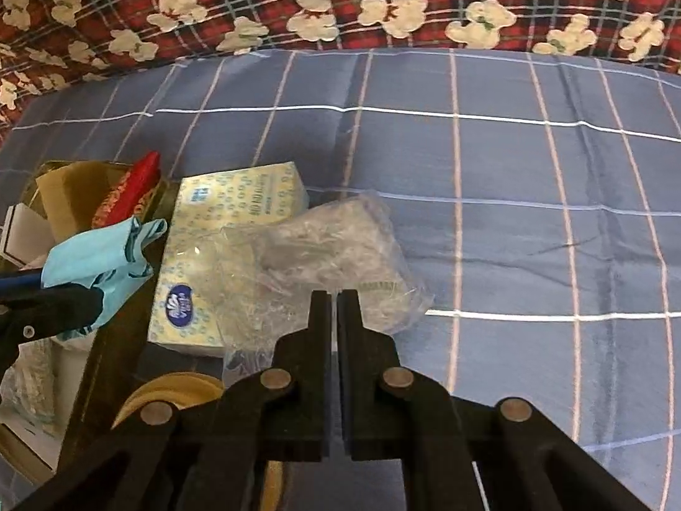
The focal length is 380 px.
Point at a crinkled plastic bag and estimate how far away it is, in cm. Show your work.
Position in the image: (260, 280)
Edge pixels: (214, 310), (401, 251)
Size in the image = sqrt((401 - 214)^2 + (310 - 251)^2) = 196 px
Real size ≈ 7.3 cm
Distance from the camera = focal length * real size / size in the image = 380 * 7.3 / 196 = 14.2 cm
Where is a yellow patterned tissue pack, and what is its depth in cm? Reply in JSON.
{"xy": [249, 197], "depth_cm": 25.1}
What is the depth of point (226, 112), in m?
0.388
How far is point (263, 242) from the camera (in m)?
0.139
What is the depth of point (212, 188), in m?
0.263
